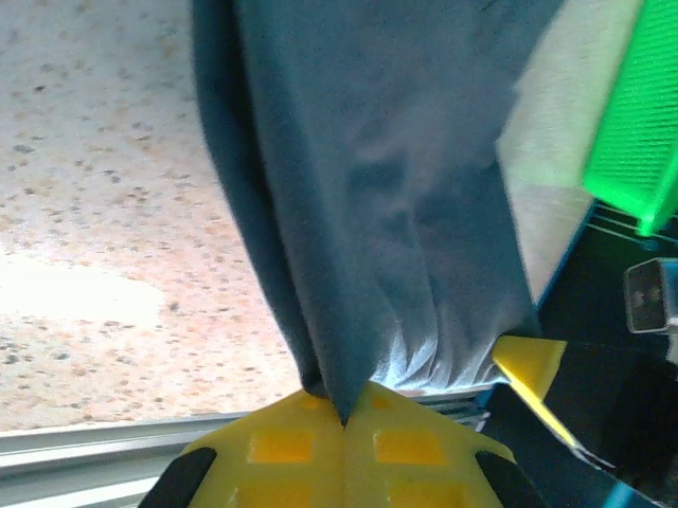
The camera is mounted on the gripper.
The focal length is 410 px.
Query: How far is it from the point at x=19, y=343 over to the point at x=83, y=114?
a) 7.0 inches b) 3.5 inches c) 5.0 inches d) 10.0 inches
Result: b) 3.5 inches
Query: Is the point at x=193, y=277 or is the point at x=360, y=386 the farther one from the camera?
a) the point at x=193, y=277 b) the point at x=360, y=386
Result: a) the point at x=193, y=277
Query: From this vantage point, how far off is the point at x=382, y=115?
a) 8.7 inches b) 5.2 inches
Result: a) 8.7 inches
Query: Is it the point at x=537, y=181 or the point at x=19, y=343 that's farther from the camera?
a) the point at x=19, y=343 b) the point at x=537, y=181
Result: b) the point at x=537, y=181
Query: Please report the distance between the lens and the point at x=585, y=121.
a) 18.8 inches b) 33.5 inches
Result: a) 18.8 inches
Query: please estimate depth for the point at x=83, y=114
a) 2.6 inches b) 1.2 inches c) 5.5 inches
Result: c) 5.5 inches
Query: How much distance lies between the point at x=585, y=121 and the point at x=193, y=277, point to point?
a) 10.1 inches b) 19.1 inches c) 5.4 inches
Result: b) 19.1 inches
